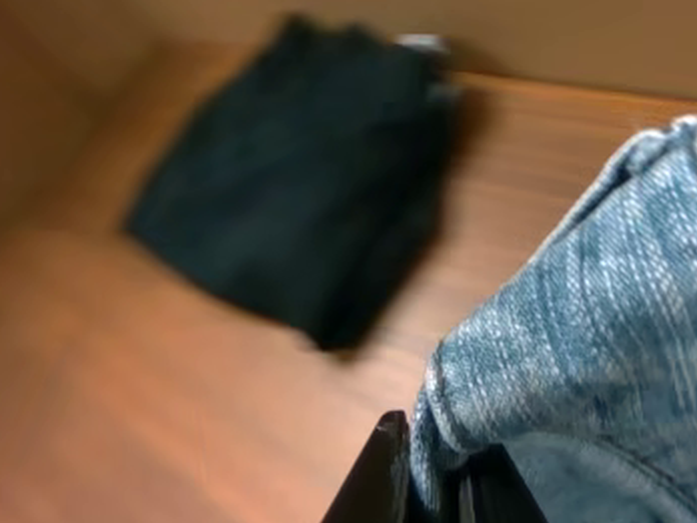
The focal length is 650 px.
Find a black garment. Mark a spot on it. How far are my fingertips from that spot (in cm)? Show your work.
Where the fingertips would meet: pixel (443, 442), depth ≈ 9.5 cm
Black garment: pixel (287, 199), depth ≈ 47.8 cm
Forward = object depth - fingertip depth = 47.8 - 9.5 = 38.3 cm
Right of the fingertips ≈ -11.5 cm
Down from the fingertips ≈ -3.8 cm
Distance = √(forward² + right² + down²) = √(38.3² + (-11.5)² + (-3.8)²) = 40.2 cm
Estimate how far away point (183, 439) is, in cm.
46.3
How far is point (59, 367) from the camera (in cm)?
56.0
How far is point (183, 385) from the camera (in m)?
0.491
